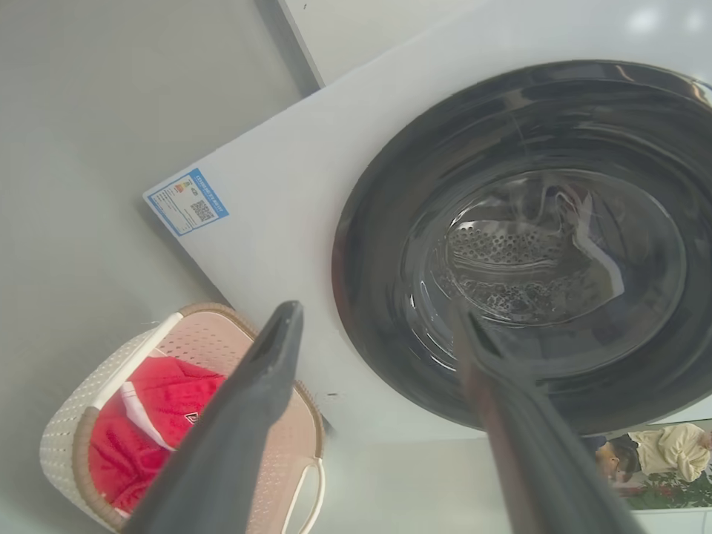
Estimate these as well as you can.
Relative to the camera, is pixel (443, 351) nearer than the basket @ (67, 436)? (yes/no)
No

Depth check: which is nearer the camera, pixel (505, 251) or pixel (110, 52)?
Pixel (505, 251)

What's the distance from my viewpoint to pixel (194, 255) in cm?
~55.6 cm

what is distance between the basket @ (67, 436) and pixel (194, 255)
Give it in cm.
~29.9 cm

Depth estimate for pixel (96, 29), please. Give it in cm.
~56.2 cm

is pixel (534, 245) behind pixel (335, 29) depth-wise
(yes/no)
No

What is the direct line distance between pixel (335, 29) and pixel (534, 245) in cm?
~80.4 cm

